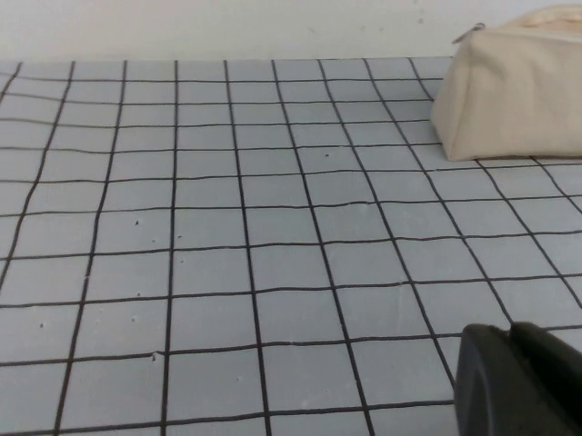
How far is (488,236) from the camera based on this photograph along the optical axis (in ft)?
1.21

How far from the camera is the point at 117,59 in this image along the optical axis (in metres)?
0.54

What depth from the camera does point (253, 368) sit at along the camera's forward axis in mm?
280

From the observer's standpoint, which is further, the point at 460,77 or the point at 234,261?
the point at 460,77

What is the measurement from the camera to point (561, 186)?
416 mm

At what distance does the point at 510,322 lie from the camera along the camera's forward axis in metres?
0.31

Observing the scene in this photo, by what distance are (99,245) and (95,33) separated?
0.28m

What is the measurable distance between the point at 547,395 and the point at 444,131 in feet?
1.25

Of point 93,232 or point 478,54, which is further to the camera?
point 478,54

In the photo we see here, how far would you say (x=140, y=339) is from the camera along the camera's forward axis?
29.0 cm

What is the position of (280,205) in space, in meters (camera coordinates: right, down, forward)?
(-0.005, -0.014, 0.384)

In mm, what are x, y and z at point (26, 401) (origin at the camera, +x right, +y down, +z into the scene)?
(-123, 83, 261)

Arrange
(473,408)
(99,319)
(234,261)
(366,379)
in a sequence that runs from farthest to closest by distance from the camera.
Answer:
(234,261)
(99,319)
(366,379)
(473,408)

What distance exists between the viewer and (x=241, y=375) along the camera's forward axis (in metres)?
0.28

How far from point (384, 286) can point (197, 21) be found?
1.123ft

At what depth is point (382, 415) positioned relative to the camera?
0.26m

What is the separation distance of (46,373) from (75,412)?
0.094ft

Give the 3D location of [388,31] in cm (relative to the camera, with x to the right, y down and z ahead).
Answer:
(10.3, -19.9, 56.4)

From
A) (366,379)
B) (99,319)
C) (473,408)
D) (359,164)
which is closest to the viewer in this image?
(473,408)

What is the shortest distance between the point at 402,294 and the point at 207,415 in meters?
0.13

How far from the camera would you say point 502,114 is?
1.331 feet

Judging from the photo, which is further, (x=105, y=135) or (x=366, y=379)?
(x=105, y=135)

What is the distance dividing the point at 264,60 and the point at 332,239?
0.28 m
